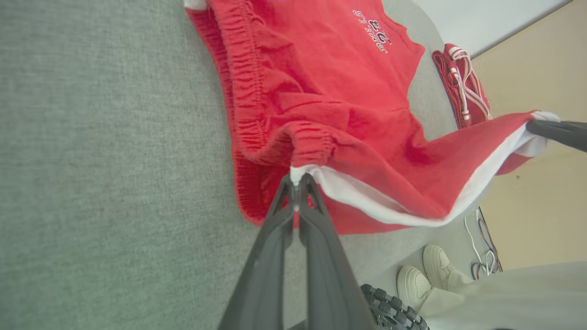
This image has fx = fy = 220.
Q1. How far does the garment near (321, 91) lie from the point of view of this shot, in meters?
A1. 0.179 m

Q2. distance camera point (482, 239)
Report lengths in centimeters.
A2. 106.5 cm

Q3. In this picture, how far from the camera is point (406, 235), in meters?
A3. 0.243 m

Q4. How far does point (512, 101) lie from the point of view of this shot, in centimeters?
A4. 100.5 cm

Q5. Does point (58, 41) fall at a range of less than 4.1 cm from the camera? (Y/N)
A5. N

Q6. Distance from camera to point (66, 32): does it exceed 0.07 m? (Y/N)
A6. Y

